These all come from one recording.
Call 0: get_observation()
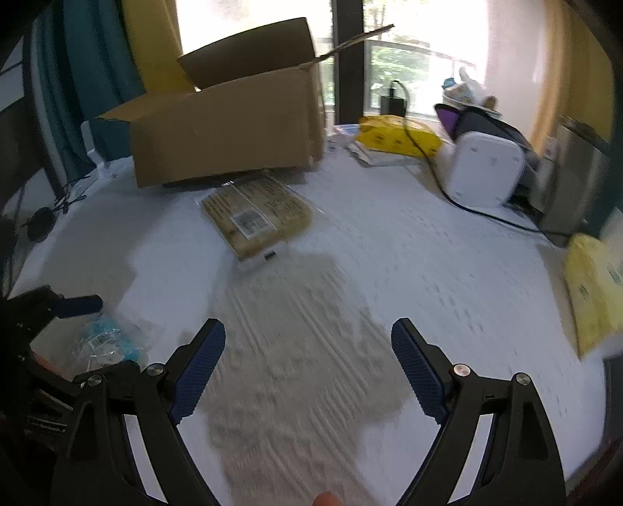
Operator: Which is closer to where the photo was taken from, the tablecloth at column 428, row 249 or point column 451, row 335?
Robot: point column 451, row 335
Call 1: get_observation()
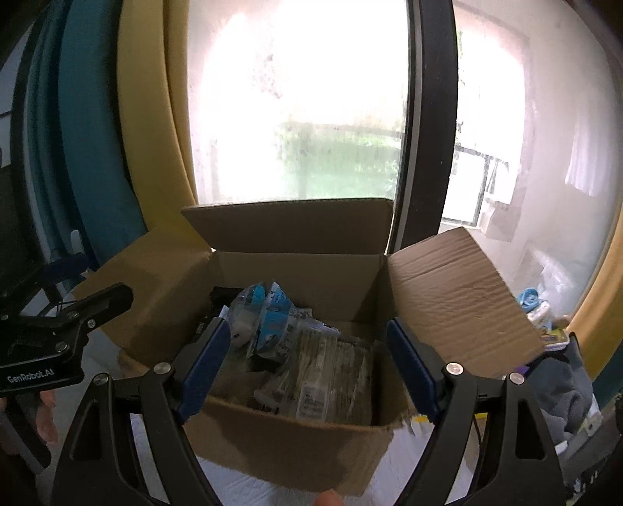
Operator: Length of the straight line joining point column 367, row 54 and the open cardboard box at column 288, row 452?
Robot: 51.6 centimetres
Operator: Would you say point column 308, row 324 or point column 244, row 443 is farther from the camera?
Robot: point column 308, row 324
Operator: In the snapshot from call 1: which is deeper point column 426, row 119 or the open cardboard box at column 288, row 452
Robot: point column 426, row 119
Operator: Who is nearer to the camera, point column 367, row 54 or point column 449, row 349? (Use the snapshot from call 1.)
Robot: point column 449, row 349
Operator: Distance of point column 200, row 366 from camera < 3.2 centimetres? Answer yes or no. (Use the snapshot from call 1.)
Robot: no
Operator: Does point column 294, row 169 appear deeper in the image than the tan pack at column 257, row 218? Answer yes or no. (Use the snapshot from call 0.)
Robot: yes
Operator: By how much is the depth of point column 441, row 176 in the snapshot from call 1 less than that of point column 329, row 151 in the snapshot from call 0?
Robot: 5.7 centimetres
